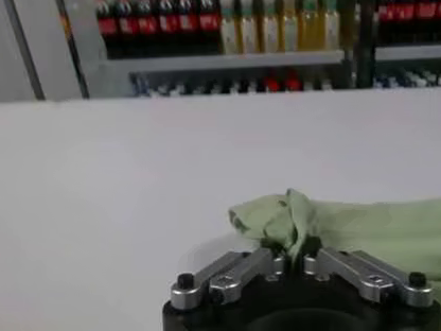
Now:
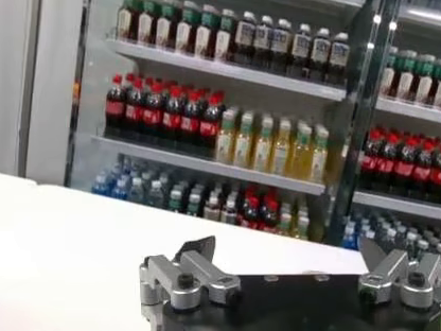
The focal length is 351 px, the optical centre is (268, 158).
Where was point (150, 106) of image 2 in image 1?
[142, 14]
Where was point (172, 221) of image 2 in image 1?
[197, 105]
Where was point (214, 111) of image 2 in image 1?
[210, 1]
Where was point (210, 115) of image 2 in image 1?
[207, 6]
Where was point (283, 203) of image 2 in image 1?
[305, 81]
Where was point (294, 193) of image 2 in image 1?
[313, 68]
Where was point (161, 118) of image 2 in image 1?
[158, 24]
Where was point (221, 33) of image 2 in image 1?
out of view
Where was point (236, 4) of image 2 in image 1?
out of view
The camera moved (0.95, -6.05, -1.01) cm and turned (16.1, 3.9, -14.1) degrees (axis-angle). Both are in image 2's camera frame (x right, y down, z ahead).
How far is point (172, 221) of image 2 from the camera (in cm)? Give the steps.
In image 1: (197, 105)
Lens distortion: small
Without the rotation = (197, 105) rotated by (-16.1, -3.9, 14.1) degrees = (176, 184)
Shift in y = 184 - 221 = -37 px
Pixels from centre = 184 - 158 = 26 px
Depth = (focal length * move down - pixels from centre * move ahead) / shift = (351 * (-6.05) - 26 * (-1.01)) / (-37) = (-2123.55 - (-26.26)) / (-37) = -2097.29 / (-37) = 56.7 cm
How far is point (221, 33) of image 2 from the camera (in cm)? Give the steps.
In image 1: out of view, so can't triangulate
Depth: about 127.3 cm
